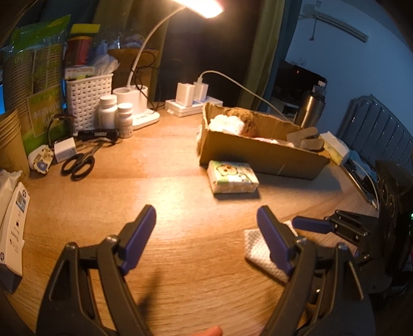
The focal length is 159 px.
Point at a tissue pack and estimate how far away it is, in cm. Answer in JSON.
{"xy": [232, 177], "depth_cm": 20.8}
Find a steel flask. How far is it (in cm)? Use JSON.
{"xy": [311, 108], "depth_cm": 40.4}
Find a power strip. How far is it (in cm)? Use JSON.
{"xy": [185, 110], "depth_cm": 39.0}
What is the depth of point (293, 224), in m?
0.176
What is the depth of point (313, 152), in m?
0.298
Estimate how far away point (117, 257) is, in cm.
6.3
